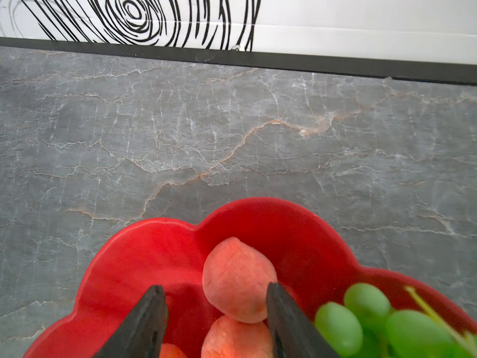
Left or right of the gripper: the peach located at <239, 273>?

right

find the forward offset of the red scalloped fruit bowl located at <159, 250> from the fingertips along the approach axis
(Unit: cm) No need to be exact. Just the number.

4

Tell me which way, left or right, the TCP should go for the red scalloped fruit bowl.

left

